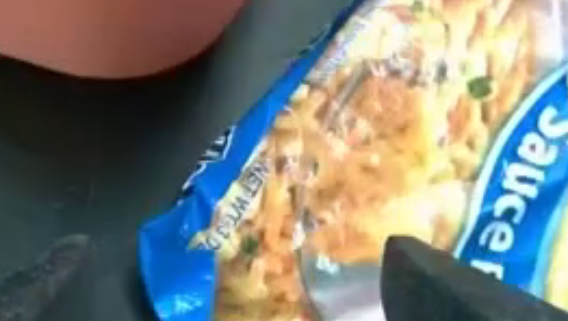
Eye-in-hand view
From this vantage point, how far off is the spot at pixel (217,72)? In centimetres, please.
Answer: 17.0
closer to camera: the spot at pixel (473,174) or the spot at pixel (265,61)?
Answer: spot at pixel (473,174)
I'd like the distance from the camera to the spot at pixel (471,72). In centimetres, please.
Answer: 14.9
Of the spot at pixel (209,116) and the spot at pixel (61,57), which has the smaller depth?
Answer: spot at pixel (61,57)
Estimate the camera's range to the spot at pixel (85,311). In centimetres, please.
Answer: 9.5
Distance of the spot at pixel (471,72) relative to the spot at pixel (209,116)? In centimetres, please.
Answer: 5.8
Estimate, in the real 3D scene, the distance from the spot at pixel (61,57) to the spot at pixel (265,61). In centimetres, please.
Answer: 5.3
